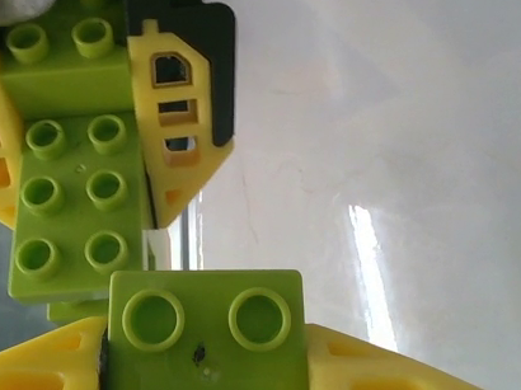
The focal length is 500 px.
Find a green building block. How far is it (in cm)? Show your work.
Pixel: (209, 384)
Opposite edges: (108, 373), (307, 371)
Span in pixels = √((307 - 108)² + (373 - 371)²) = 199 px
Real span ≈ 2.9 cm
Depth = focal length × real span / span in pixels = 500 × 2.9 / 199 = 7.3 cm
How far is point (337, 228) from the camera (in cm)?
31.8
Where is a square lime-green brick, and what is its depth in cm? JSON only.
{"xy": [70, 280], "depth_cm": 11.5}
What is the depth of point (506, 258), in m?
0.245
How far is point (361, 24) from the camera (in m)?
0.350
